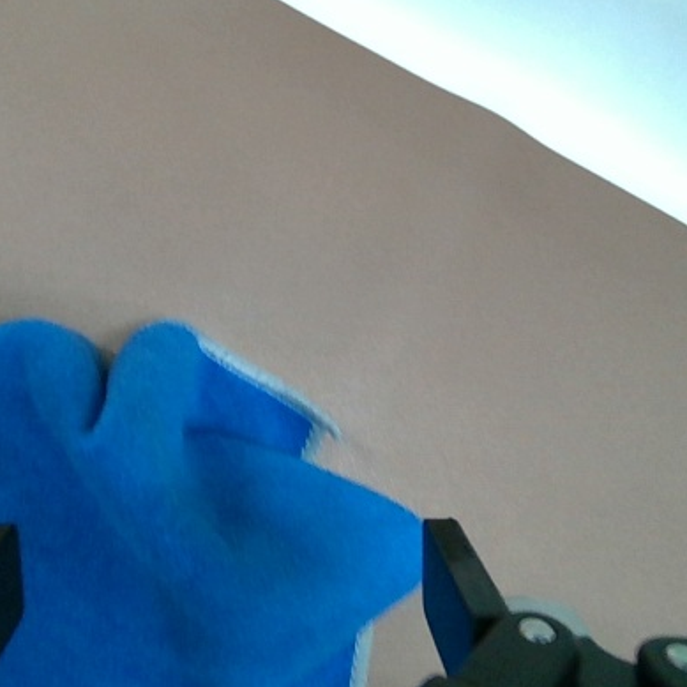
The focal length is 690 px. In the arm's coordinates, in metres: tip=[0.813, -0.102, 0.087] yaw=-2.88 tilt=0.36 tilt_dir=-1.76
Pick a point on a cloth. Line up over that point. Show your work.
Cloth: at (168, 546)
Spot straight below the gripper: (213, 515)
Error right in the picture ≈ -0.013 m
Error up in the picture ≈ -0.005 m
Picture right, in the arm's axes = (cos(yaw), sin(yaw)) = (cos(-2.88), sin(-2.88)) = (-0.966, -0.259)
Picture up, in the arm's axes = (-sin(yaw), cos(yaw)) = (0.259, -0.966)
Move = error right × picture right + error up × picture up = -0.013 × (-0.966, -0.259) + (-0.005) × (0.259, -0.966) = (0.011, 0.008) m
Goal = tip + move = (0.813, -0.102) + (0.011, 0.008) = (0.824, -0.094) m
Distance to move = √(0.011² + 0.008²) = 0.014 m
Already lined up (within 0.02 m)? 0.014 < 0.02, so yes
